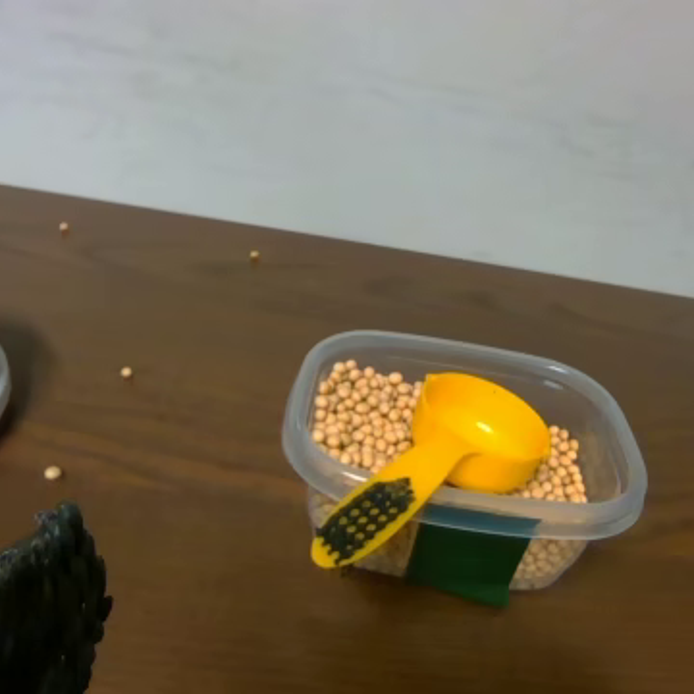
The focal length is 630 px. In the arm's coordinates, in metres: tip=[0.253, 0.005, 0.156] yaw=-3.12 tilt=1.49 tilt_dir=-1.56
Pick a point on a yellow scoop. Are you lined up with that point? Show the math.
Yellow scoop: pixel (480, 450)
Going straight down, the gripper lands: below the picture
Error right in the picture ~ 0.048 m
Error up in the picture ~ 0.144 m
Picture right, in the arm's axes = (cos(yaw), sin(yaw)) = (cos(-3.12), sin(-3.12)) = (-1.000, -0.022)
Picture up, in the arm's axes = (-sin(yaw), cos(yaw)) = (0.022, -1.000)
Move = error right * picture right + error up * picture up = 0.048 * (-1.000, -0.022) + 0.144 * (0.022, -1.000) = (-0.045, -0.145) m
Target = tip + move = (0.253, 0.005) + (-0.045, -0.145) = (0.208, -0.140) m
Distance to move = sqrt((-0.045)**2 + (-0.145)**2) = 0.152 m
Lined up (within 0.02 m)? 0.152 >= 0.02, so no
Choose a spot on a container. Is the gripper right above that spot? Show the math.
Container: pixel (575, 403)
Going straight down, the gripper lands: below the picture
Error right in the picture ~ 0.107 m
Error up in the picture ~ 0.206 m
Picture right, in the arm's axes = (cos(yaw), sin(yaw)) = (cos(-3.12), sin(-3.12)) = (-1.000, -0.022)
Picture up, in the arm's axes = (-sin(yaw), cos(yaw)) = (0.022, -1.000)
Move = error right * picture right + error up * picture up = 0.107 * (-1.000, -0.022) + 0.206 * (0.022, -1.000) = (-0.102, -0.208) m
Target = tip + move = (0.253, 0.005) + (-0.102, -0.208) = (0.151, -0.203) m
Distance to move = sqrt((-0.102)**2 + (-0.208)**2) = 0.232 m
Lined up (within 0.02 m)? 0.232 >= 0.02, so no
